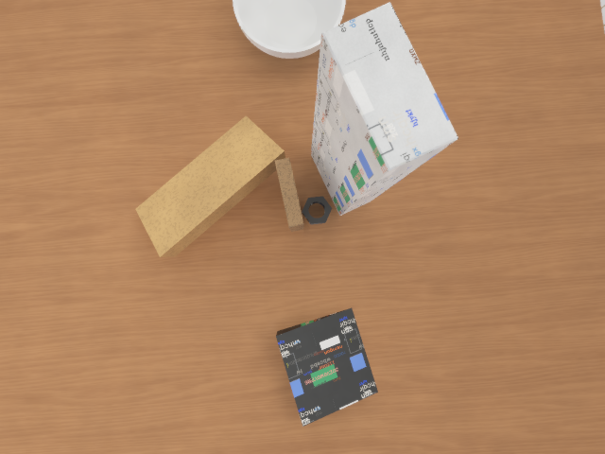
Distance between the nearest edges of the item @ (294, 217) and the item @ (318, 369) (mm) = 89 millimeters
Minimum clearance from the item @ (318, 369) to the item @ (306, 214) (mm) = 88 millimeters
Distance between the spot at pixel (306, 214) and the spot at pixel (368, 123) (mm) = 203 millimeters
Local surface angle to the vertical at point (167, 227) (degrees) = 57 deg
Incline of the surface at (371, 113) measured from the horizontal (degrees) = 0 deg
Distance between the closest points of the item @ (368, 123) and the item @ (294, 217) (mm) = 26 millimeters
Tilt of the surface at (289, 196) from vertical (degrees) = 90 deg
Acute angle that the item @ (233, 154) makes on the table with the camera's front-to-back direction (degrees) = 49 deg
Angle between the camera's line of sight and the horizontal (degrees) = 86 deg
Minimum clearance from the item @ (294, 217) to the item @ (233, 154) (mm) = 8 millimeters
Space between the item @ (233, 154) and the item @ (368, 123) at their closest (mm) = 26 millimeters
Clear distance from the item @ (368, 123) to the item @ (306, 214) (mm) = 5 millimeters
